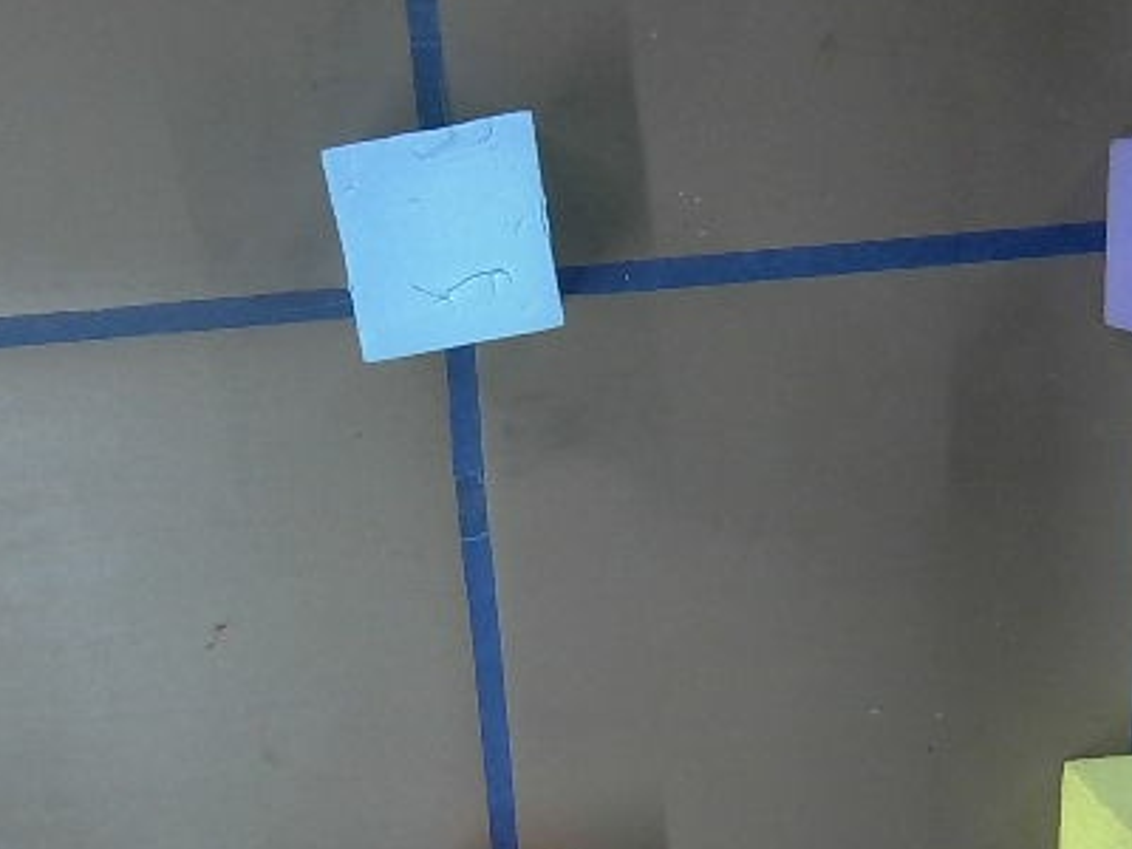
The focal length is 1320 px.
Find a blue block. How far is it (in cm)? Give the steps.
Position in the image: (437, 208)
Endpoints: (426, 132), (467, 343)
Apparent span = √((467 − 426)² + (343 − 132)²) = 215 px
Physical span ≈ 5.9 cm
Distance = focal length × physical span / apparent span = 1320 × 5.9 / 215 = 36.2 cm
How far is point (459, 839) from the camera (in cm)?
48.9
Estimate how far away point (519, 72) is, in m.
0.413
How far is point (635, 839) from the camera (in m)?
0.489
